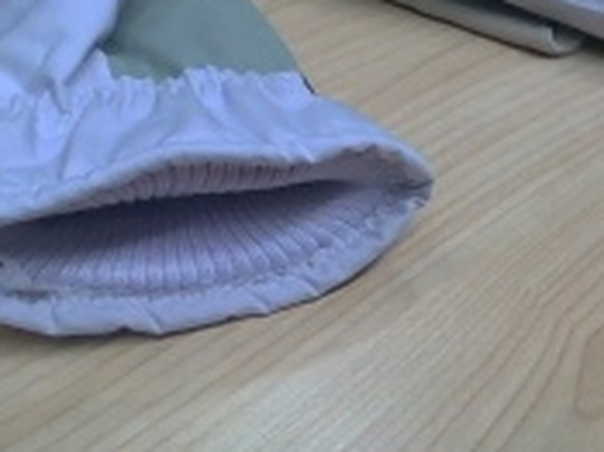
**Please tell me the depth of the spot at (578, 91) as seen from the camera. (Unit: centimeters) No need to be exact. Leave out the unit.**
28

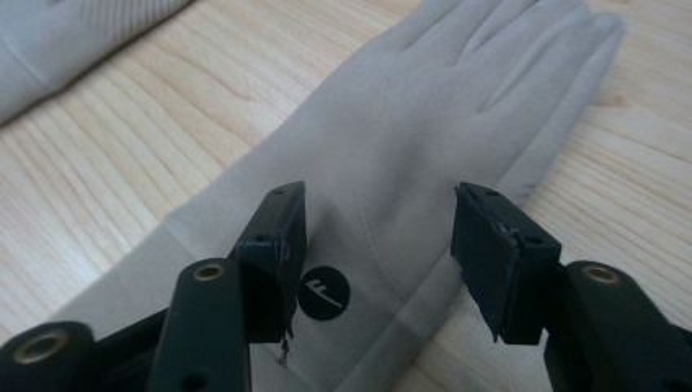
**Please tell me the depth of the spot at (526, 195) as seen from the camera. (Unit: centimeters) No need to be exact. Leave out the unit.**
11

